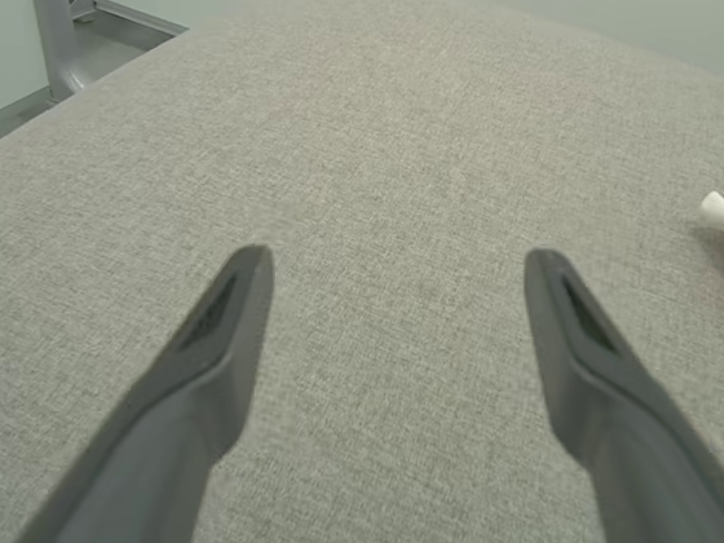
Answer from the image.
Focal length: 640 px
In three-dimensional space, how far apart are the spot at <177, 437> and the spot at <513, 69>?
Roughly 346 mm.

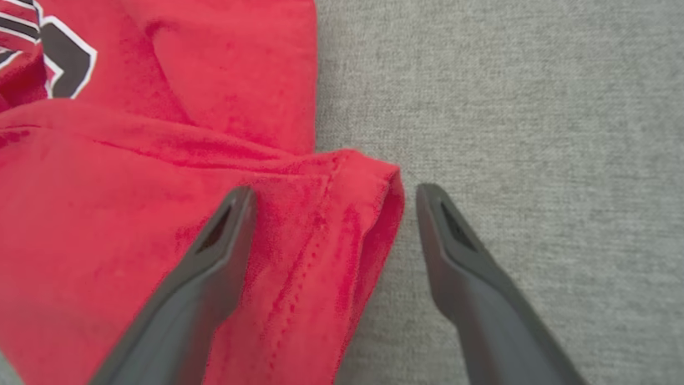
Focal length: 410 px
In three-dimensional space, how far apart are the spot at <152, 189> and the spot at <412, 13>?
Roughly 113 mm.

